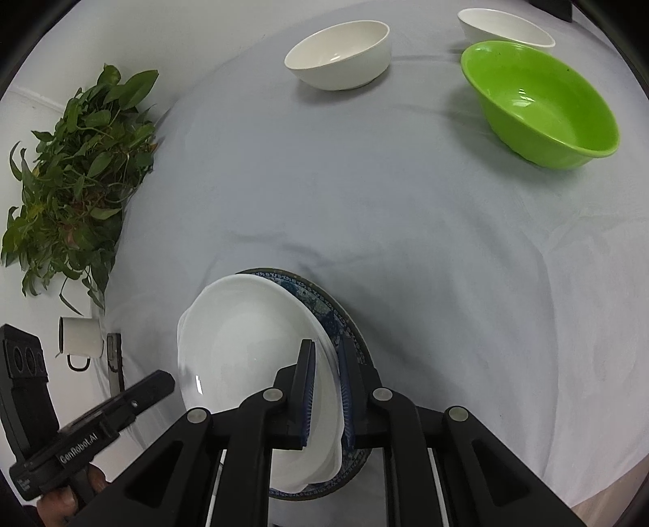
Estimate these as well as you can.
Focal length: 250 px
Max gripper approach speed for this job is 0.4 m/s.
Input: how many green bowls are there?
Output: There is one green bowl.
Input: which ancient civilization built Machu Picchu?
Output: The Inca built Machu Picchu.
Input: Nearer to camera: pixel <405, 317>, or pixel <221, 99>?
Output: Pixel <405, 317>
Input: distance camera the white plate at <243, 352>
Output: 155 mm
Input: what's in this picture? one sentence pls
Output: A black gripper is over a stack of white dishes and a blue patterned plate on a white cloth, with white and green bowls, a leafy plant and a mug around it.
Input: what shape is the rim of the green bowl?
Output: round
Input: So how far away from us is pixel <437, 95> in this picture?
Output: 171 mm
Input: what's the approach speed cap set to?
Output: 0.4 m/s
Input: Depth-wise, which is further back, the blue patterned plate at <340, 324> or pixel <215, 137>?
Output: Pixel <215, 137>
